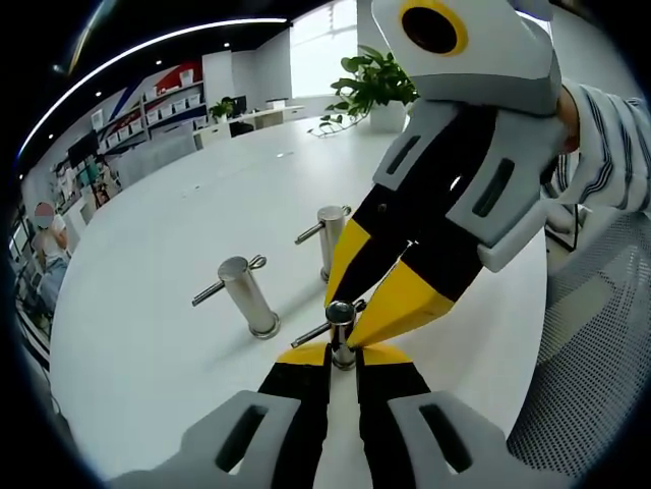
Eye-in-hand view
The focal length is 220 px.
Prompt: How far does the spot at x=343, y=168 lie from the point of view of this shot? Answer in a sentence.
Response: It's 15.5 inches away.

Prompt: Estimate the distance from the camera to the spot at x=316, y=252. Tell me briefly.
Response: Somewhere near 8.5 inches.

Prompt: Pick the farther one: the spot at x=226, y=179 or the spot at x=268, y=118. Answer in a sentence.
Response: The spot at x=268, y=118 is more distant.

